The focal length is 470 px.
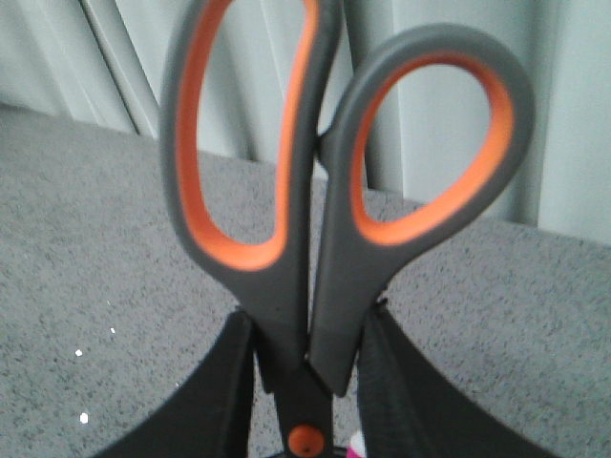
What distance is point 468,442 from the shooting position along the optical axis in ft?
0.203

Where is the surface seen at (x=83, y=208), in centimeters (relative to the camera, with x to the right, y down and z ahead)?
(-24.2, -1.1, 50.4)

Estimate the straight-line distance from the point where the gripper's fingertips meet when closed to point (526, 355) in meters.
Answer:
0.230

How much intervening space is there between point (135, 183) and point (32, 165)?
0.565 ft

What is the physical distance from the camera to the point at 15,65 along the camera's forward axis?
2.257 ft

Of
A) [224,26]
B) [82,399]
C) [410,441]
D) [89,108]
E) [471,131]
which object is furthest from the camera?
[89,108]

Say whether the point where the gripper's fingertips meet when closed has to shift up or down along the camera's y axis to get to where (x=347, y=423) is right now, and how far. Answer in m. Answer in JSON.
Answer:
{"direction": "down", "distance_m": 0.090}

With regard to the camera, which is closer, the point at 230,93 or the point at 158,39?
the point at 158,39

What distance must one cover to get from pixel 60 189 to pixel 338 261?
52.9 cm

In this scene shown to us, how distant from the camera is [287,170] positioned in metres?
0.100

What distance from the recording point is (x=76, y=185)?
21.41 inches

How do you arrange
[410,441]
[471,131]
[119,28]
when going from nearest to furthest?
[410,441] < [471,131] < [119,28]

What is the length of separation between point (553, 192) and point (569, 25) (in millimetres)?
127

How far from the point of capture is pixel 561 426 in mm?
259

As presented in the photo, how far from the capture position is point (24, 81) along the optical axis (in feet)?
2.320

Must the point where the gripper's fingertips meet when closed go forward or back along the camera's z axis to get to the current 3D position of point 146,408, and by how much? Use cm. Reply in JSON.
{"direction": "forward", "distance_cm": 19.0}

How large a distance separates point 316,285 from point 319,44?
0.053m

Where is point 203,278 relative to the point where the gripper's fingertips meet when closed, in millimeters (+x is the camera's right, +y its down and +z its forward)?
(-90, 18, 278)

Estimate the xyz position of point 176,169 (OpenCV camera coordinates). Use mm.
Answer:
(-29, -11, 103)

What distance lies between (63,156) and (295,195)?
600mm

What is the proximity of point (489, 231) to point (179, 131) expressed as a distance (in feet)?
1.099

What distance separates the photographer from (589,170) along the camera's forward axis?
33.8 cm

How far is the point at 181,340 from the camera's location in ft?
1.137

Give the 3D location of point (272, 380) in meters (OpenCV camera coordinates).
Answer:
(-0.009, 0.039, 0.115)

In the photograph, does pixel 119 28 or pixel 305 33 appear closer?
pixel 305 33

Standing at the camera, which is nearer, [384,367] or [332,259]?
[384,367]

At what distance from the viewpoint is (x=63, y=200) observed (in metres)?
0.522
